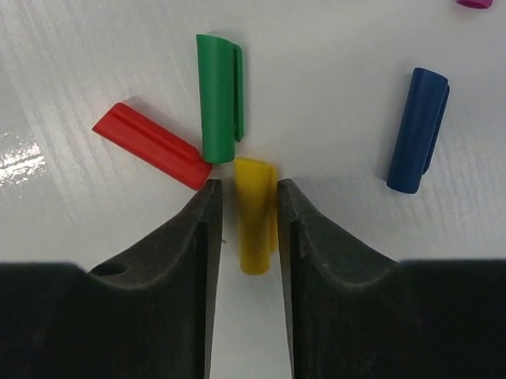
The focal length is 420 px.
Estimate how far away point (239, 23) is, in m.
0.141
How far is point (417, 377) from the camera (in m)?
0.033
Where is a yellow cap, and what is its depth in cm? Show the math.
Location: (253, 224)
Edges: (255, 159), (262, 273)
Size in the image = √((262 − 255)² + (273 − 159)²) = 114 px
Physical size ≈ 4.3 cm
Distance from the camera = focal length × physical size / size in the image = 420 × 4.3 / 114 = 15.8 cm
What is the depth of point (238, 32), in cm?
14.1
